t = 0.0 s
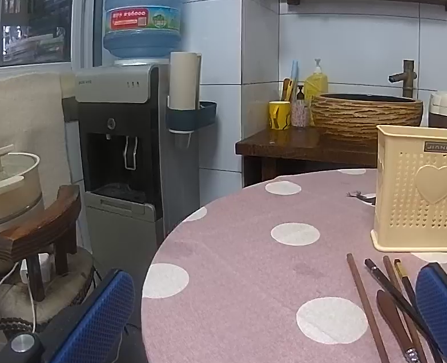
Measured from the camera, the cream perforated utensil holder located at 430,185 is 38 cm away.
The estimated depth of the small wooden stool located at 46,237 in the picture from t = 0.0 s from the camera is 49 cm.
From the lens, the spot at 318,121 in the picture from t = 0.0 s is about 109 cm away.
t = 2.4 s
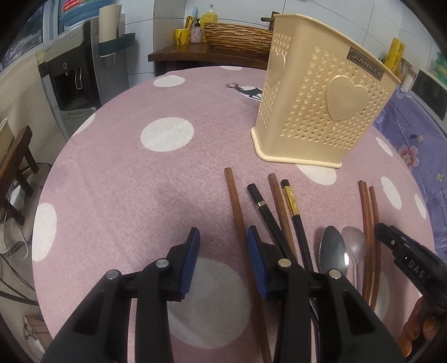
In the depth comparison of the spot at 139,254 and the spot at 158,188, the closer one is the spot at 139,254.
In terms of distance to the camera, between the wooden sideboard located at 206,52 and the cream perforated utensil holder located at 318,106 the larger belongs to the wooden sideboard.
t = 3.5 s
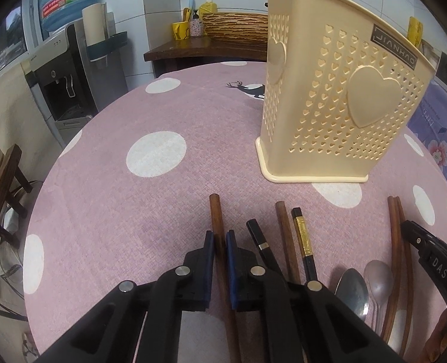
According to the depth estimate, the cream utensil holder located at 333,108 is 10 cm from the camera.
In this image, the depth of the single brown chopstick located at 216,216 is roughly 14 cm.
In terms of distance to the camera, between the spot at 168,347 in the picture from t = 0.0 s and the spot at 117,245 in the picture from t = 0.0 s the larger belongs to the spot at 117,245 in the picture from t = 0.0 s.
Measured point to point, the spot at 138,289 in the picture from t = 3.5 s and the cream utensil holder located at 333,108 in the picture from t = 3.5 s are 15 cm apart.
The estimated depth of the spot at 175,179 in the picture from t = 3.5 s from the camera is 16 cm.
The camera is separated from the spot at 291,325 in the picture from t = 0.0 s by 30 cm.
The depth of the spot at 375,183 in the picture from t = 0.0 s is 69 cm.
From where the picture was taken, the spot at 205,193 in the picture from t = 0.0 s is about 129 cm away.
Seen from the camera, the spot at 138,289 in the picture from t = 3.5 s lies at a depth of 6 cm.
